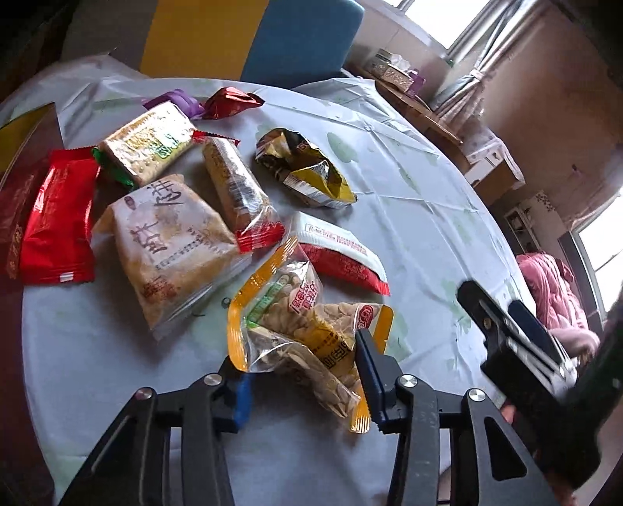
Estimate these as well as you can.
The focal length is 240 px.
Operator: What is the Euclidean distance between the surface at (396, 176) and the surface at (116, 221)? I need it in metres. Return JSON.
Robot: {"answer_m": 0.335}
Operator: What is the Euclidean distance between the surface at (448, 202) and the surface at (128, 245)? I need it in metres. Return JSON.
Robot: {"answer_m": 0.447}
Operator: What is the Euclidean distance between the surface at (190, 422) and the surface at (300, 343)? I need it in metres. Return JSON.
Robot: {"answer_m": 0.059}
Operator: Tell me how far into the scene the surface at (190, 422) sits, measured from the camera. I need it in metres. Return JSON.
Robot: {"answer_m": 0.053}
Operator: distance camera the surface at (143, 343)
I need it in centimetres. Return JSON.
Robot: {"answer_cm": 9.6}
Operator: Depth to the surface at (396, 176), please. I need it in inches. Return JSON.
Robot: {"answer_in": 12.2}
